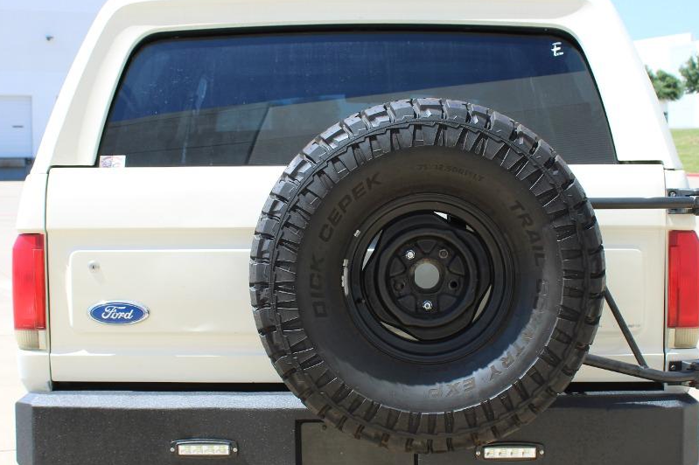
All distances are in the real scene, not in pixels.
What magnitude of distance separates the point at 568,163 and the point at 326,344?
1042 mm

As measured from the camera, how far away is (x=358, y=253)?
2972 mm

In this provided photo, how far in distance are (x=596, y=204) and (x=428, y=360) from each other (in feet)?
2.23

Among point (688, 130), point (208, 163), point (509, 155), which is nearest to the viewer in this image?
point (509, 155)

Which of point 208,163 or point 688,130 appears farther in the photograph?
point 688,130

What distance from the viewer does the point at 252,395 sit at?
320 centimetres

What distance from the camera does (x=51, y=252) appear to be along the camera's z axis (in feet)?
10.7

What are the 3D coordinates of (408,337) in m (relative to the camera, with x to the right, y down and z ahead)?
(0.16, 0.28, 3.02)

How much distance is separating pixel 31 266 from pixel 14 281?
0.13 meters

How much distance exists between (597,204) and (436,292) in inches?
22.1

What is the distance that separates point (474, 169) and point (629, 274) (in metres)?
0.69

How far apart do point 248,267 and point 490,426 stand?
0.82 meters

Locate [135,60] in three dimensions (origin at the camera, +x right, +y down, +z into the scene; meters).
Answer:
(-0.66, -0.53, 3.56)

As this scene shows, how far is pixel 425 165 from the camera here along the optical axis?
9.42ft

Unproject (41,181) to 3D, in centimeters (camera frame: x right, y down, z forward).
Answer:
(-88, -15, 329)

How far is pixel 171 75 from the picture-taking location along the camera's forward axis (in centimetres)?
357

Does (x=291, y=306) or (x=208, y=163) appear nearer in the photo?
(x=291, y=306)

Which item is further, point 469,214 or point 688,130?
point 688,130

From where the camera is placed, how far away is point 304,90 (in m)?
3.55

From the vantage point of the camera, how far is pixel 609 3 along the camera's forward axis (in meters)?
3.55

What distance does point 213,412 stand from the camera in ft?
10.4

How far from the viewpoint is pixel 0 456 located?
5.61 m

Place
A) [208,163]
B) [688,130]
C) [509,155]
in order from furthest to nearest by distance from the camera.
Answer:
1. [688,130]
2. [208,163]
3. [509,155]
